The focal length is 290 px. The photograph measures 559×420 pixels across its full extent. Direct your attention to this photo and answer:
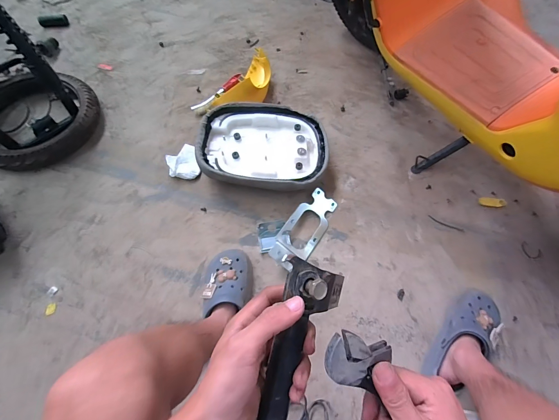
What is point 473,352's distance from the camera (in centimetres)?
60.1

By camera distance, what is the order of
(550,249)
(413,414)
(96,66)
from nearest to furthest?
(413,414)
(550,249)
(96,66)

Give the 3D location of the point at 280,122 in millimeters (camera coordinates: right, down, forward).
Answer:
(4, -262, 880)

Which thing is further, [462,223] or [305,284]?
[462,223]

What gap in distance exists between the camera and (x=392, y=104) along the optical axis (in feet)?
3.40

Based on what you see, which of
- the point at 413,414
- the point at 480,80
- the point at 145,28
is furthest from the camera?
the point at 145,28

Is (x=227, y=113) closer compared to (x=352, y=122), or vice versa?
(x=227, y=113)

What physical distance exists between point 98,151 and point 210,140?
357mm

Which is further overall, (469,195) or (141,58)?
(141,58)

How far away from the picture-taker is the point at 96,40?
1110 mm

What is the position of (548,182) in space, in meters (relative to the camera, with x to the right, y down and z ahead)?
(0.601, -0.062, 0.652)

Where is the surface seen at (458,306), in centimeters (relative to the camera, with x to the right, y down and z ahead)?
(43.6, 23.4, 71.2)

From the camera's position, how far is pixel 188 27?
1164 mm

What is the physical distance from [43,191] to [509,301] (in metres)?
1.29

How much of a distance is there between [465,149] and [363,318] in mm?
654

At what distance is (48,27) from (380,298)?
4.954 ft

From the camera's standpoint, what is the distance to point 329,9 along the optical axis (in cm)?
125.0

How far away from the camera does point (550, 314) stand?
29.34 inches

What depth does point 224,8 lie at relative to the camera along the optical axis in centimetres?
122.4

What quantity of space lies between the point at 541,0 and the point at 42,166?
2197 millimetres

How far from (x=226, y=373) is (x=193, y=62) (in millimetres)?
1124

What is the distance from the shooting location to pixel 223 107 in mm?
857

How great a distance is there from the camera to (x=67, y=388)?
9.94 inches
